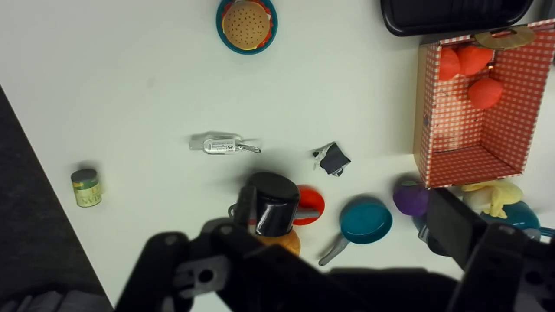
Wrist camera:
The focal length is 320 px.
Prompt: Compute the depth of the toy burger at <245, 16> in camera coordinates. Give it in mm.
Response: 448

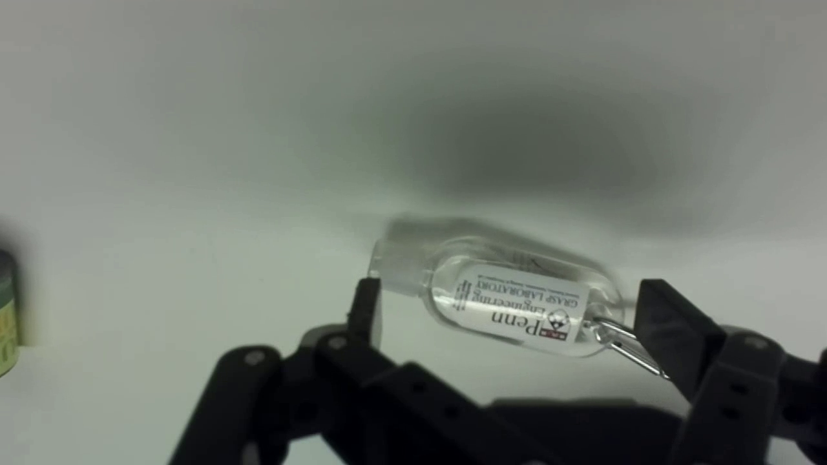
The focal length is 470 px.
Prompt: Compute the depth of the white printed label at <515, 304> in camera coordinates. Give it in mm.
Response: 179

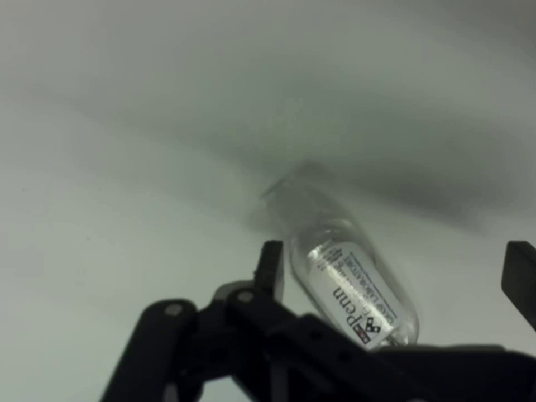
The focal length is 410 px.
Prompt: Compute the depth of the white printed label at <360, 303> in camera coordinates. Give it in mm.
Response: 172

